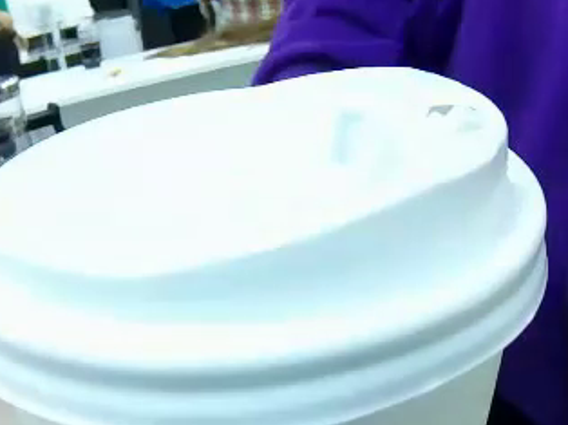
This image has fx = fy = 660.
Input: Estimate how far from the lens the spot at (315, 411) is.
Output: 0.06 m.
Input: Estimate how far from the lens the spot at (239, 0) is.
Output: 2.34 m.
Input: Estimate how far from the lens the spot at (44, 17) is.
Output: 4.50 m.
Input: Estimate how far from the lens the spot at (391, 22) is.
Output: 0.34 m.
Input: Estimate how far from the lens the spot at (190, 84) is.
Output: 1.61 m.
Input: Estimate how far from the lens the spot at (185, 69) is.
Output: 1.65 m.
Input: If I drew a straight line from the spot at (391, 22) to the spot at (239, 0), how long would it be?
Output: 2.13 m.
